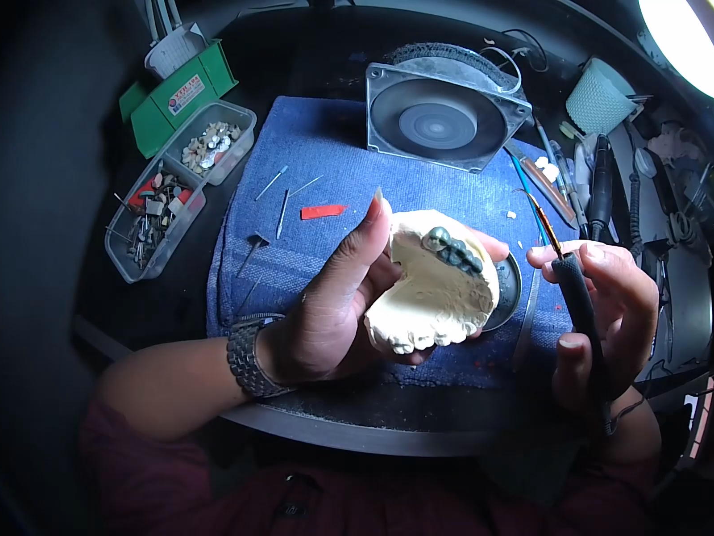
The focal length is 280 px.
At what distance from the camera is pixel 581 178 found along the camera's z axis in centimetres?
24.8

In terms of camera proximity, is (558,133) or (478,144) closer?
(478,144)

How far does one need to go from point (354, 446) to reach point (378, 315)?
5.65 inches

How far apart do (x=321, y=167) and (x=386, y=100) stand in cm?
9.8

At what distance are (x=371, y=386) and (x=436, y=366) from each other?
57 mm

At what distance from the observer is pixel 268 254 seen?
24.0cm

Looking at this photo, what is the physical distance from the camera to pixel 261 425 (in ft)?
0.682

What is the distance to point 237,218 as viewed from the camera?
9.71 inches

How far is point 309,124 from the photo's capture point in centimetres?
27.5

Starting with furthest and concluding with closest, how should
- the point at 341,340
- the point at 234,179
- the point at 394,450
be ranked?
the point at 234,179
the point at 394,450
the point at 341,340

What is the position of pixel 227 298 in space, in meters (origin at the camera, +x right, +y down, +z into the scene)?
(-0.117, 0.028, 0.226)

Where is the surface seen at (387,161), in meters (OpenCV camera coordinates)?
(0.029, -0.107, 0.261)

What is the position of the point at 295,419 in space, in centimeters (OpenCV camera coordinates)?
(-5.5, 13.1, 20.9)

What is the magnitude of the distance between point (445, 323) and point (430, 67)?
0.167 m

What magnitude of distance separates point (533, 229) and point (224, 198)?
32.8 centimetres

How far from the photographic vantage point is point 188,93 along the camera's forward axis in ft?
0.838

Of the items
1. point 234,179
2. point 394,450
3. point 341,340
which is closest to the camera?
point 341,340

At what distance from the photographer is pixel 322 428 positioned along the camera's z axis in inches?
8.13

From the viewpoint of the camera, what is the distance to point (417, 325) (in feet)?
0.452

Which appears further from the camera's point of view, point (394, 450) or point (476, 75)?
point (394, 450)

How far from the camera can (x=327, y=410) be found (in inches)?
8.33

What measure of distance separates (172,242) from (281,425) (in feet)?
0.682

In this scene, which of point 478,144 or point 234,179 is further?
point 234,179
